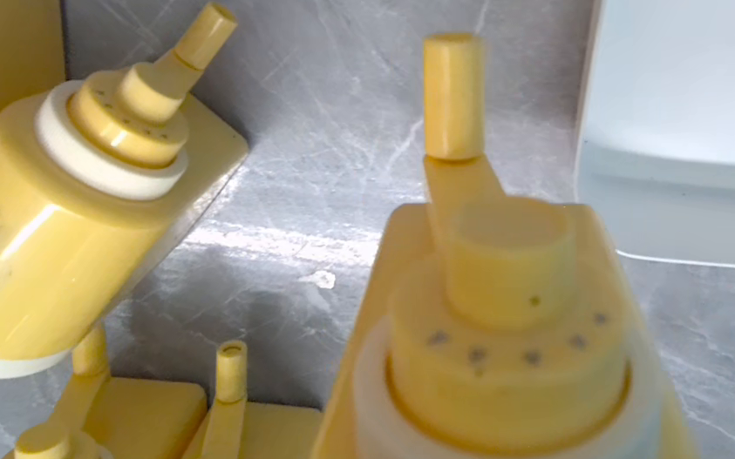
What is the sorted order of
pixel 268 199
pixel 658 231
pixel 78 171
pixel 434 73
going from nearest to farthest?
pixel 434 73 < pixel 78 171 < pixel 658 231 < pixel 268 199

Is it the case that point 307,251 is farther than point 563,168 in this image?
Yes

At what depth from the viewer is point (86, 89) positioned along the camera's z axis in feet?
0.538

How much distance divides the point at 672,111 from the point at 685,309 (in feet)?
0.274

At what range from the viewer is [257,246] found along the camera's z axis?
0.838 feet

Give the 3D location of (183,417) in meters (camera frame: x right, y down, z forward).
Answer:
(-0.068, 0.067, 0.265)

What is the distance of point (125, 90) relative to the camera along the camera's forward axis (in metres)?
0.164

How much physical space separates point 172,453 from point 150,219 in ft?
0.374

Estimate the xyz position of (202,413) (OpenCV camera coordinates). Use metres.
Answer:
(-0.064, 0.070, 0.279)

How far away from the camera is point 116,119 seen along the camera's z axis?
16.1 cm

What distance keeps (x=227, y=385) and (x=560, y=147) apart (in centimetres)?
15.4

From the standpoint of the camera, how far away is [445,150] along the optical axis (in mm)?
101

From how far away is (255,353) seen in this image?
10.84 inches

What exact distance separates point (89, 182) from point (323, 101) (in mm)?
88

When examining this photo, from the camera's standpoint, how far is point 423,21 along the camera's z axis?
0.209m

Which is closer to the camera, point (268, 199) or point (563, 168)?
point (563, 168)

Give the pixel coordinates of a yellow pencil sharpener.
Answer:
[501,369]

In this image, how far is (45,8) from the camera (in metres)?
0.222
